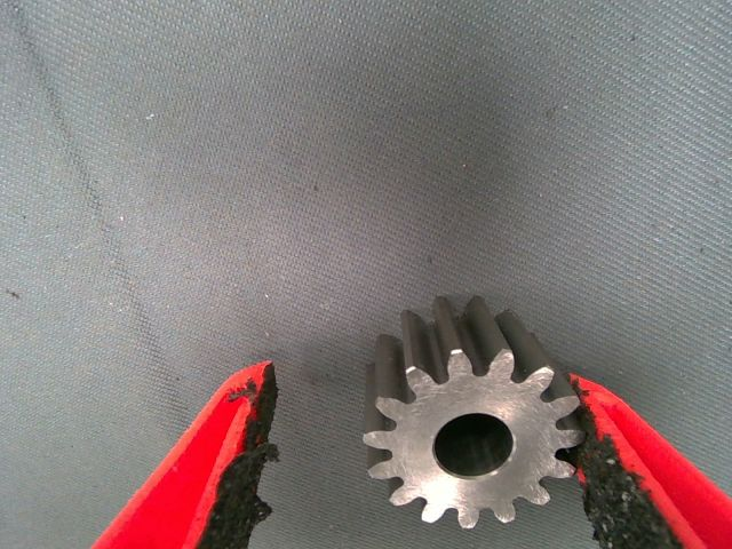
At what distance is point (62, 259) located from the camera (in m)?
0.10

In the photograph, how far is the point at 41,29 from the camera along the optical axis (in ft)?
0.28

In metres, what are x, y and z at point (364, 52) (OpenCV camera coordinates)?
(-0.002, -0.044, 0.085)

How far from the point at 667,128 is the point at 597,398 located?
2.20 inches

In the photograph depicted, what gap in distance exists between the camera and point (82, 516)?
12.8 cm

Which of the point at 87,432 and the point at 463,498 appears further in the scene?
the point at 87,432

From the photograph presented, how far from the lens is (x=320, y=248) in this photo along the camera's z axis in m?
0.10

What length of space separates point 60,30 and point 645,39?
111 mm

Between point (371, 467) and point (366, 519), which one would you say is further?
point (366, 519)

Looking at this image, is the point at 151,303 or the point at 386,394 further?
the point at 151,303

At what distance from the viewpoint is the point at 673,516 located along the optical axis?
60 millimetres

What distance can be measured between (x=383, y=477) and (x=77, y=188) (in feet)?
0.29

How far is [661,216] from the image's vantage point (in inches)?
3.75

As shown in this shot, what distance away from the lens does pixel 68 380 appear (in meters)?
0.11

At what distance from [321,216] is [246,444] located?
0.05 meters

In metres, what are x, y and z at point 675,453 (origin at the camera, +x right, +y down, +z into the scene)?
(0.047, 0.027, 0.069)

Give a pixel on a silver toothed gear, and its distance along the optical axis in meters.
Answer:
[471,426], 0.090 meters

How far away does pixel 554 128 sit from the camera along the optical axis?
0.09 meters
